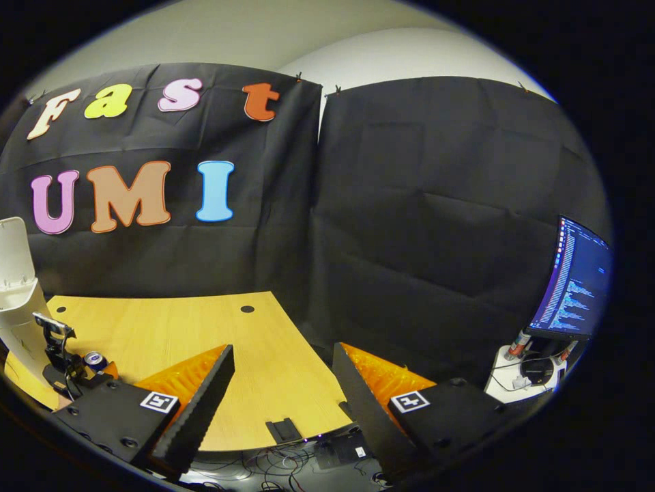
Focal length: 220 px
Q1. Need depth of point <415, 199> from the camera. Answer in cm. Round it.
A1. Looks like 78 cm.

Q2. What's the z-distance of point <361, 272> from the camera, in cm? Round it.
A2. 98 cm or so.

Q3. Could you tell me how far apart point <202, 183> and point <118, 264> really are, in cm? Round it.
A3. About 55 cm, straight-line.

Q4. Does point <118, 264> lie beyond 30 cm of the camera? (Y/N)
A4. Y

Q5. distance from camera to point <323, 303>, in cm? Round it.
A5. The camera is 120 cm from point <323, 303>.

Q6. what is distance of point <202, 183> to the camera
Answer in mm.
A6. It's 831 mm away.

